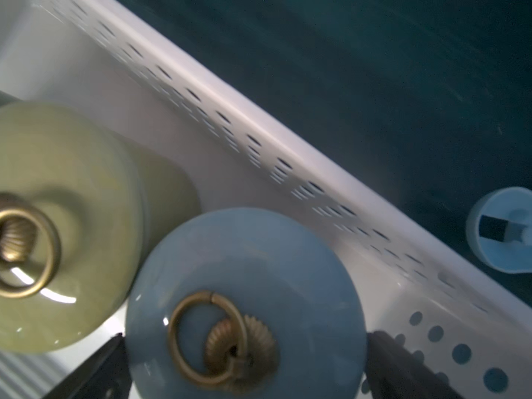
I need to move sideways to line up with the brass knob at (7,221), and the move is 6.9 cm to the left.
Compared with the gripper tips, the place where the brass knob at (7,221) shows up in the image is higher.
